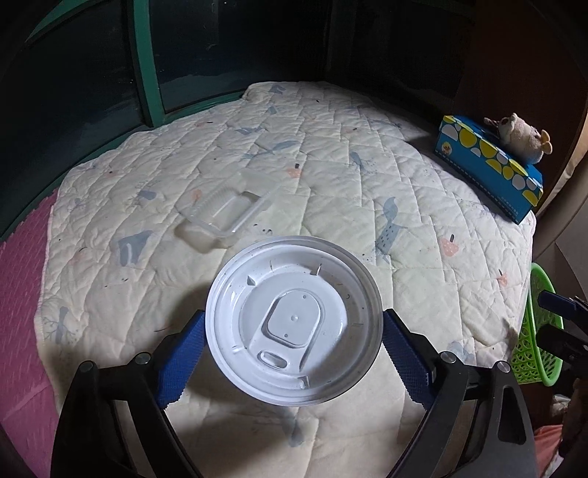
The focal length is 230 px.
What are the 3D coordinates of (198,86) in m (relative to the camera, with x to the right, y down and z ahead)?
(-0.243, -0.420, 0.430)

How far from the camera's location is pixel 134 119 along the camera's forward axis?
378 mm

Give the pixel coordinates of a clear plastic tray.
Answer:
[230,217]

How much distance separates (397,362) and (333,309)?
0.153 ft

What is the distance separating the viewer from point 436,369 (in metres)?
0.065

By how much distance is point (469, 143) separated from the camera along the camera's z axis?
26.6cm

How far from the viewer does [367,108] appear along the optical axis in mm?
470

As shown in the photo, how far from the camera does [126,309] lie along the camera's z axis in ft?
0.529

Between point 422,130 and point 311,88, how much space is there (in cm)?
33.1

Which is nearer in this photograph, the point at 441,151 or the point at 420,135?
the point at 441,151

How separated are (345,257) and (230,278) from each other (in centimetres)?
6.5

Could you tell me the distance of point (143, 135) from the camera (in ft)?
1.190

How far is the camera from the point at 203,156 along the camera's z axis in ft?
1.004

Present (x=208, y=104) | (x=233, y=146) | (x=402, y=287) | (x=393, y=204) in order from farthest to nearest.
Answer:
(x=208, y=104) → (x=233, y=146) → (x=393, y=204) → (x=402, y=287)

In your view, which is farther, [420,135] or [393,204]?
[420,135]

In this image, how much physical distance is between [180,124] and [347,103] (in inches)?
16.03

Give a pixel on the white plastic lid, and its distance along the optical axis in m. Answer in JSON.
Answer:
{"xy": [293, 319], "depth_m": 0.118}

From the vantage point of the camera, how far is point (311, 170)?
285 millimetres

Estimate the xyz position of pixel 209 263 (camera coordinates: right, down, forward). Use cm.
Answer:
(-7.6, 1.2, 19.6)
